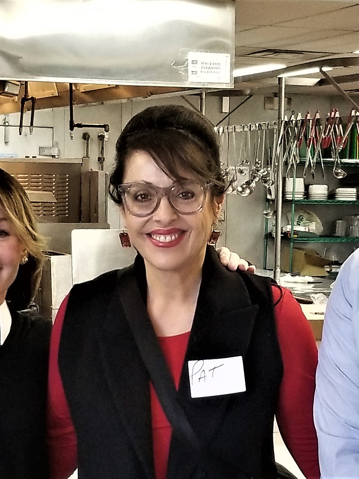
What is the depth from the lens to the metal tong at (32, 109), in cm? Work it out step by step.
Edge pixels: (23, 82), (21, 135)
Physical size parallel to the image plane: about 26.3 cm
Size in the image = sqrt((23 - 21)^2 + (135 - 82)^2) = 53 px
Focal length: about 680 px
Depth = focal length * physical size / size in the image = 680 * 26.3 / 53 = 337.4 cm
